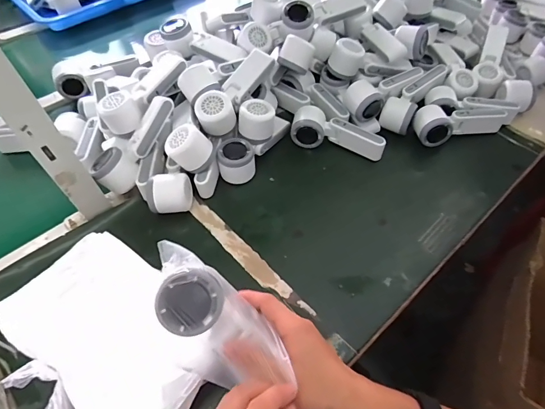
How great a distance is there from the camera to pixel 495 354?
25.80 inches

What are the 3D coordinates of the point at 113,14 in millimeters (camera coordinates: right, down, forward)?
(-431, -519, 1053)

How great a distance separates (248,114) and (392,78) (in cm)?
27.4

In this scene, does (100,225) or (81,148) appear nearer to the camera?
(100,225)

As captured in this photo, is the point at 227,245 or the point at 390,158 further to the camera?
the point at 390,158

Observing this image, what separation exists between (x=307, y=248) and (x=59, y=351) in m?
0.318

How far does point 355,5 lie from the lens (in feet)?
2.258

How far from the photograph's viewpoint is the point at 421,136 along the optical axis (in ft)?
2.067

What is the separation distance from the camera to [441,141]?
0.645 meters

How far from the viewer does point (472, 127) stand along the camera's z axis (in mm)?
642

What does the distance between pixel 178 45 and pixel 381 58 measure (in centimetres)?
38.0

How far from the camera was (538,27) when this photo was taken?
29.76 inches

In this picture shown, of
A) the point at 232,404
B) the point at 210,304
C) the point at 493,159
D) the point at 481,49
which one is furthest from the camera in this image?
the point at 481,49

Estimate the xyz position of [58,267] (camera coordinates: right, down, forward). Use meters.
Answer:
(-0.259, 0.077, 0.477)

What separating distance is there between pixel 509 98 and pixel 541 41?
20.2 centimetres

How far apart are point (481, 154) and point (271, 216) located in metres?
0.413

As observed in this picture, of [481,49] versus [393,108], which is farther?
[481,49]

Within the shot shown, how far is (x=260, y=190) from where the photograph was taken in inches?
24.26

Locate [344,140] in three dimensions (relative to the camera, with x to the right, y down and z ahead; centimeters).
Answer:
(12.8, -11.2, 64.1)

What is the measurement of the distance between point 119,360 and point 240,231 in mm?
227

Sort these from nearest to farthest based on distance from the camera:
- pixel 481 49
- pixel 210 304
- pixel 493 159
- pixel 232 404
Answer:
pixel 232 404 < pixel 210 304 < pixel 493 159 < pixel 481 49

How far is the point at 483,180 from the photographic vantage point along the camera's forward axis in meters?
0.618

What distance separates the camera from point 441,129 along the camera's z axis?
0.617 metres
